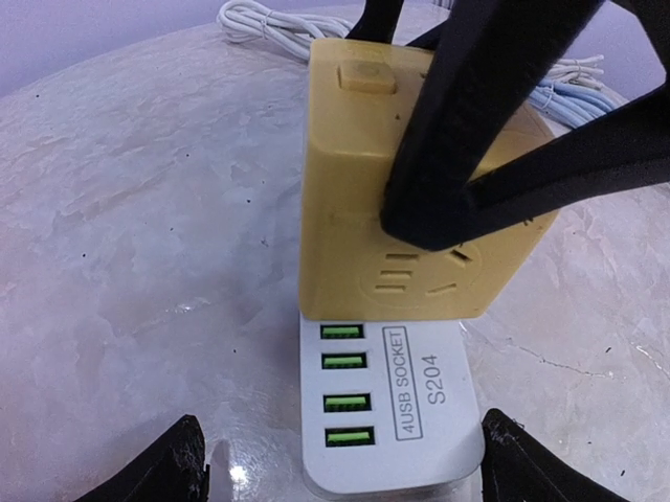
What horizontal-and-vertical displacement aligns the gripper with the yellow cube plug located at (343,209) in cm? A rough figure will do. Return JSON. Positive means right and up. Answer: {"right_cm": 0, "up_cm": 6}
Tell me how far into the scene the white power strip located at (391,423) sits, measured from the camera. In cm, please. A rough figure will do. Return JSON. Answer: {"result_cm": 9}
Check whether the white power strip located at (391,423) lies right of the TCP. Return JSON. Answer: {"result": true}
